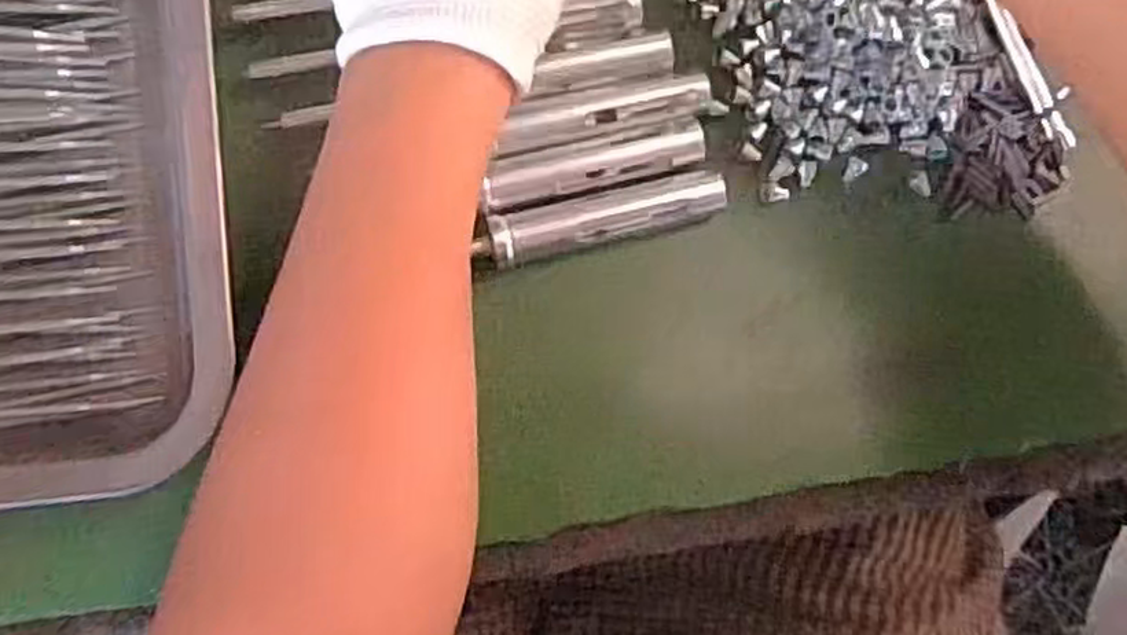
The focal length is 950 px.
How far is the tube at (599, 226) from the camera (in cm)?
34.6
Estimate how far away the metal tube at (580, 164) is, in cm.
34.9
